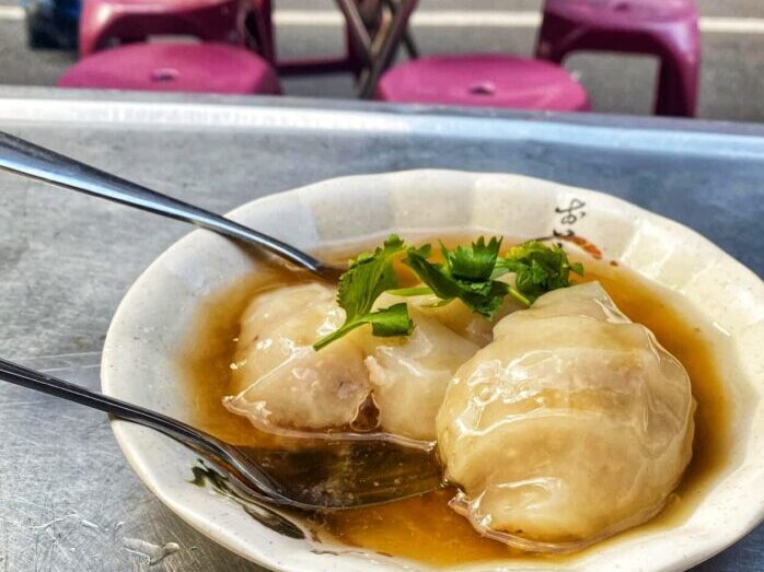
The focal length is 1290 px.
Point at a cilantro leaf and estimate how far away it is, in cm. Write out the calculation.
Location: (368, 291)
Endpoints: (317, 350), (393, 234)
Span in the image = √((393 - 317)² + (350 - 234)²) = 139 px
Physical span ≈ 3.6 cm
Depth = focal length × physical span / span in the image = 1290 × 3.6 / 139 = 33.4 cm
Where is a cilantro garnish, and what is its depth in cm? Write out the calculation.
Location: (447, 280)
Endpoints: (337, 298), (578, 263)
Span in the image = √((578 - 337)² + (298 - 263)²) = 244 px
Physical span ≈ 6.3 cm
Depth = focal length × physical span / span in the image = 1290 × 6.3 / 244 = 33.3 cm
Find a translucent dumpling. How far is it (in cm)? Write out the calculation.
Location: (566, 423)
Endpoints: (476, 526), (649, 331)
Span in the image = √((649 - 476)² + (526 - 331)²) = 261 px
Physical span ≈ 6.1 cm
Depth = focal length × physical span / span in the image = 1290 × 6.1 / 261 = 30.1 cm
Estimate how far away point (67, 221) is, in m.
0.42
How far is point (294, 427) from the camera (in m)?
0.33
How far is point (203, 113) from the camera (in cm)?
47.9
